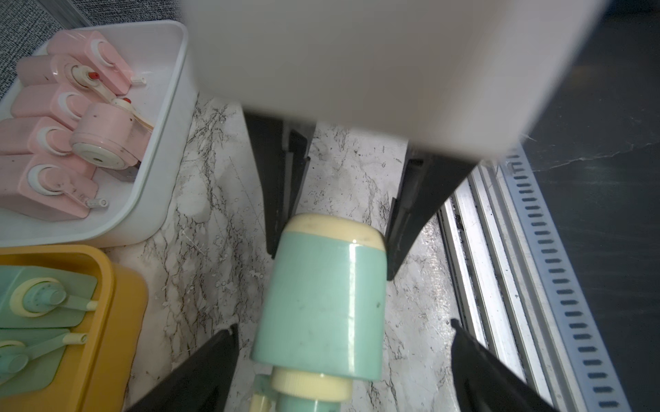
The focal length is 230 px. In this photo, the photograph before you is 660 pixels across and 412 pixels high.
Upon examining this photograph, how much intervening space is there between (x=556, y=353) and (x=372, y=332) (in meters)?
0.278

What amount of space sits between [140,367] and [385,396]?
261 millimetres

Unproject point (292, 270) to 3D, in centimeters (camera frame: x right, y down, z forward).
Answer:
(-1.8, 2.3, 9.2)

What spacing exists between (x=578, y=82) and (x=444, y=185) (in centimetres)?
48.5

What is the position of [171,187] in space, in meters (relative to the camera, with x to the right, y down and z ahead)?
(-0.231, -0.028, 0.319)

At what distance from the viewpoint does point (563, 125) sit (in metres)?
0.341

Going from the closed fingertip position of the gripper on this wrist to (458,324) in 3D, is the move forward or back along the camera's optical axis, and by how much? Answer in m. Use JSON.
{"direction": "forward", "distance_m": 0.152}

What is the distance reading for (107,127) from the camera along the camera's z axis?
273 mm

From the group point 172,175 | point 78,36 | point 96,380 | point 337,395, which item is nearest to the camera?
point 337,395

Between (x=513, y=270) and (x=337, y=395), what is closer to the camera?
(x=337, y=395)

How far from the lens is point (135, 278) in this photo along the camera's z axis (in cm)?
25.4

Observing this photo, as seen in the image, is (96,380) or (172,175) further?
(172,175)

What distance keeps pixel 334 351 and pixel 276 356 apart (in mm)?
20

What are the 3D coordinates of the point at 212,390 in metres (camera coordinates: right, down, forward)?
(-0.044, 0.060, 0.081)

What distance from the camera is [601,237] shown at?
0.280m

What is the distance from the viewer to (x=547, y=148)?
32.6cm

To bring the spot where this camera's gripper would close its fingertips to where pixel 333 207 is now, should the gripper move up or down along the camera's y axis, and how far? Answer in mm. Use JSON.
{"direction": "up", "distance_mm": 53}

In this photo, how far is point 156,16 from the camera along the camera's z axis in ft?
1.760

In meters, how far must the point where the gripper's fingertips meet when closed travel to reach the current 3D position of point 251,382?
0.208

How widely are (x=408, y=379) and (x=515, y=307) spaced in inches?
5.53

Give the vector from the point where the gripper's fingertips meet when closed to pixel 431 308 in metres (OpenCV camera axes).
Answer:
(0.105, 0.054, 0.165)

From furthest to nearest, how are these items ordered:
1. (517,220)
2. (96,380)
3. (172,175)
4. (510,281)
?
(172,175) > (517,220) > (510,281) > (96,380)

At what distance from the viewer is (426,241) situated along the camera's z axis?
0.943ft

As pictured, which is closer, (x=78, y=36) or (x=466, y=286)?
(x=466, y=286)

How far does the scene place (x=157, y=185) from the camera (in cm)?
29.2

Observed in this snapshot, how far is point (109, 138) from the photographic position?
0.271 m

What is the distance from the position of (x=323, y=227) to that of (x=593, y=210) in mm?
383
